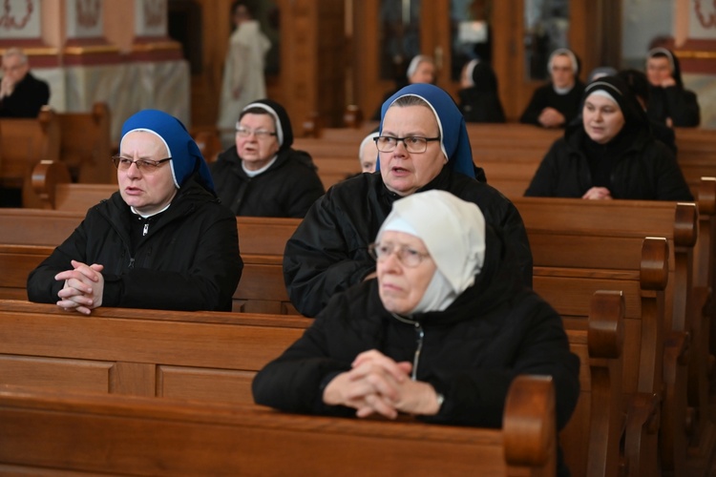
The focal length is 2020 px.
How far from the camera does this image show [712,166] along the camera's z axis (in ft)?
38.9

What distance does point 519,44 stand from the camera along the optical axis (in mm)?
23648

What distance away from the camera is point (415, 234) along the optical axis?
4.33 meters

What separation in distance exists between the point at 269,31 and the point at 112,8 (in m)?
5.09

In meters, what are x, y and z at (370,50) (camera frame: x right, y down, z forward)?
(0.16, -2.31, 24.67)

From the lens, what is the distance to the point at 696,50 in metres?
18.6

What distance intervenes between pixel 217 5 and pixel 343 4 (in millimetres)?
1575

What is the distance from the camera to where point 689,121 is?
15.3 m

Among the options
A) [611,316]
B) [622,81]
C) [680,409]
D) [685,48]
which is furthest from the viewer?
[685,48]

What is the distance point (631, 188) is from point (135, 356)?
15.7ft

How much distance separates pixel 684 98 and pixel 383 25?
9.56 m

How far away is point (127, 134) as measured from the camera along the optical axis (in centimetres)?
673

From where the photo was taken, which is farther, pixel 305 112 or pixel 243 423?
pixel 305 112

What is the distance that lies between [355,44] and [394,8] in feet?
2.48

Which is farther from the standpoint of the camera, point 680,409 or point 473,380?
point 680,409

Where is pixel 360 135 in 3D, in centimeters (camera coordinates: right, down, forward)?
(2, -71, 1399)

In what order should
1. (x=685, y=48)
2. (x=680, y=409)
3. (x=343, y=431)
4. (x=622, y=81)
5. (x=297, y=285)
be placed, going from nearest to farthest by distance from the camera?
(x=343, y=431) < (x=297, y=285) < (x=680, y=409) < (x=622, y=81) < (x=685, y=48)

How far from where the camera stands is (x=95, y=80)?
19.1m

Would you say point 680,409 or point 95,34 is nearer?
point 680,409

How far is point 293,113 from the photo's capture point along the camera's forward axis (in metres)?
24.7

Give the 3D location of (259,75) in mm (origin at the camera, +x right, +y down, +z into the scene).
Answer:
(-1188, -1958, 24238)

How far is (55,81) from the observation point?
18.5 m

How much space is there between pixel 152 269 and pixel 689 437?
3.10 metres
